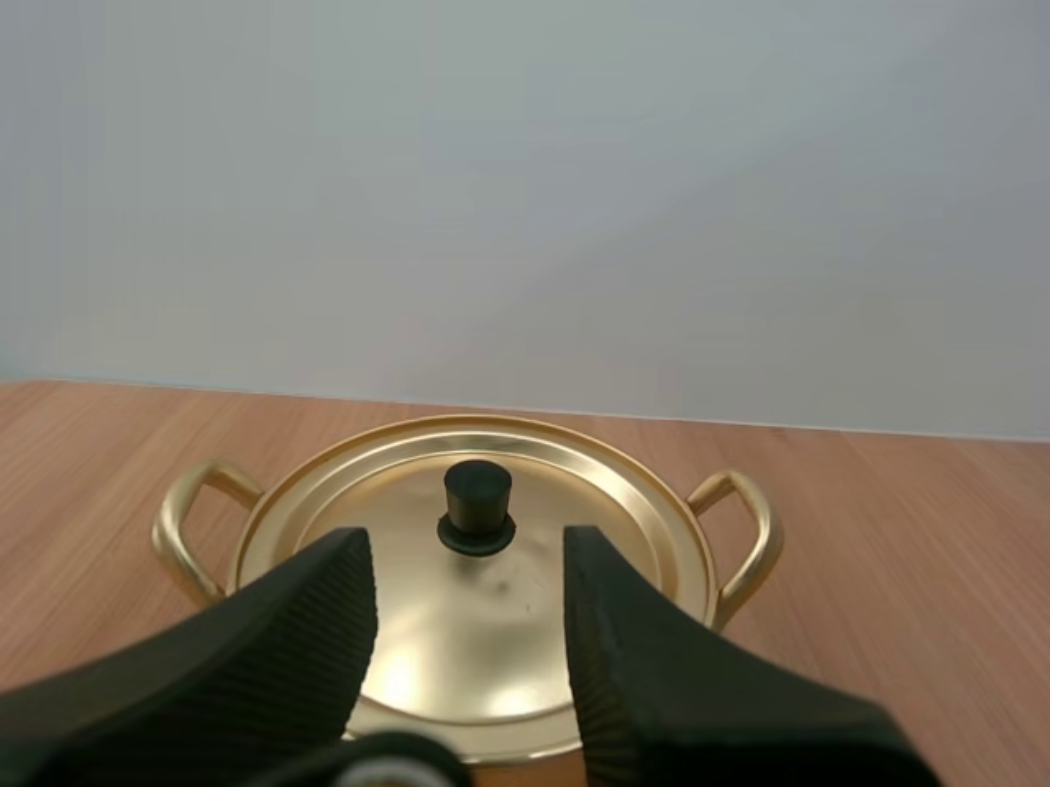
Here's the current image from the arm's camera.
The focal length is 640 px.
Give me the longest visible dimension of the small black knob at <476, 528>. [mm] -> Roughly 32 millimetres.
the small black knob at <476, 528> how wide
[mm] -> Roughly 20 millimetres.
